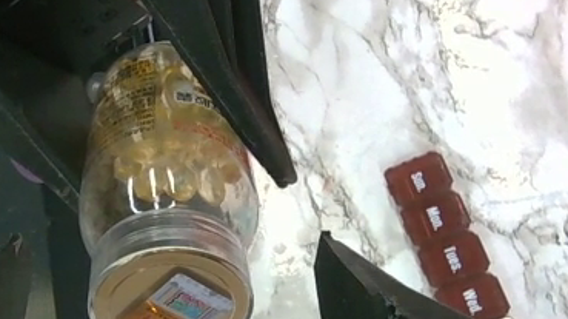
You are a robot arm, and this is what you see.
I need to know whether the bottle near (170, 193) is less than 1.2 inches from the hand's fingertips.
yes

